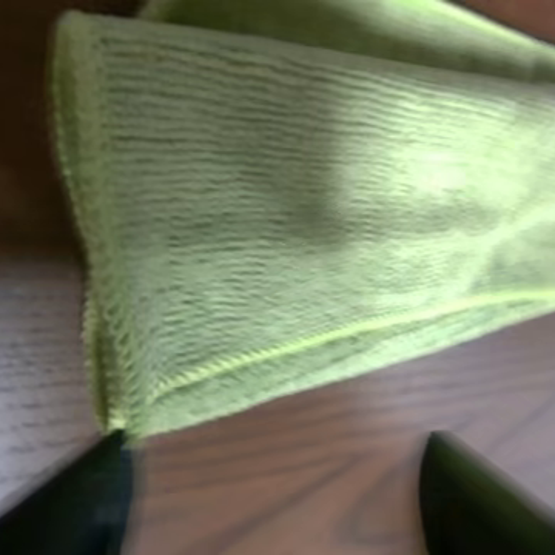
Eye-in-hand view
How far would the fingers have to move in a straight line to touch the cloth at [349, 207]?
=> 7.7 cm
